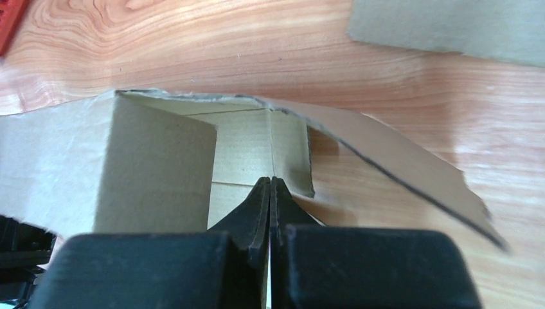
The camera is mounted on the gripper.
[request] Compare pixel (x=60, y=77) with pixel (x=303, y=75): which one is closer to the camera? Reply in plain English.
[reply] I'd say pixel (x=303, y=75).
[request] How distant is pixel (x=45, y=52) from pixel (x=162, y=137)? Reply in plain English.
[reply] Approximately 29 centimeters.
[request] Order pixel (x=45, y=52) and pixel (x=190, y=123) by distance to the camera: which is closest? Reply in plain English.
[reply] Pixel (x=190, y=123) is nearer the lens.
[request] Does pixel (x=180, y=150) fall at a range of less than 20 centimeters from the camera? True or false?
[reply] True.
